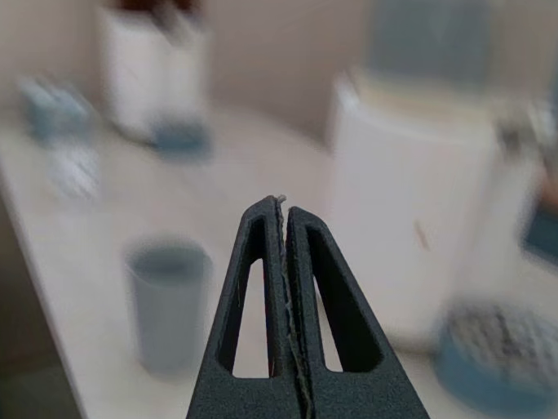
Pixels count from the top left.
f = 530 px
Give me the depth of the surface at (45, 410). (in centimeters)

136.0 centimeters

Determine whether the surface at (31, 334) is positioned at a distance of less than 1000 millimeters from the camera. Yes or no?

No

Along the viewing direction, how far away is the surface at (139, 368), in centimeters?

50.3 centimeters

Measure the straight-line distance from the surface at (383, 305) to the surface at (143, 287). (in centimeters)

25.1 centimeters

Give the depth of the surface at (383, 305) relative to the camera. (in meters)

0.561 meters

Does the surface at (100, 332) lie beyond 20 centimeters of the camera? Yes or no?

Yes

